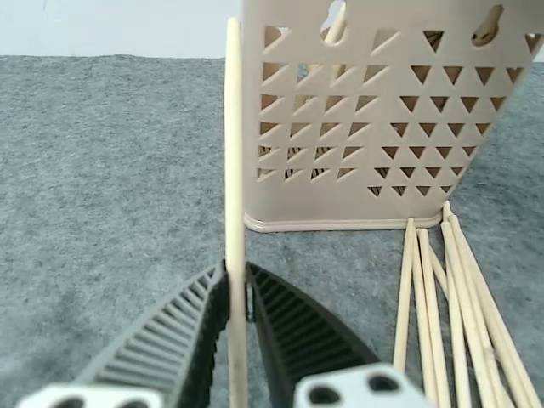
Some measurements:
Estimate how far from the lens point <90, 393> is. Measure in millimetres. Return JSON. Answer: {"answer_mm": 70}
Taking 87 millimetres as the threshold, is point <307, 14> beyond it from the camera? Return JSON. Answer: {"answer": true}
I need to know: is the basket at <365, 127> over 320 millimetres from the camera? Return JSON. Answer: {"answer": false}
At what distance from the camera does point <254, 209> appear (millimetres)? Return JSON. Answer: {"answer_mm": 243}
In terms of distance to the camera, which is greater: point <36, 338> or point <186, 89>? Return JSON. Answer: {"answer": "point <186, 89>"}
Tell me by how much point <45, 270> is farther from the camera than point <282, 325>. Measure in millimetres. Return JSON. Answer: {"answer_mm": 129}
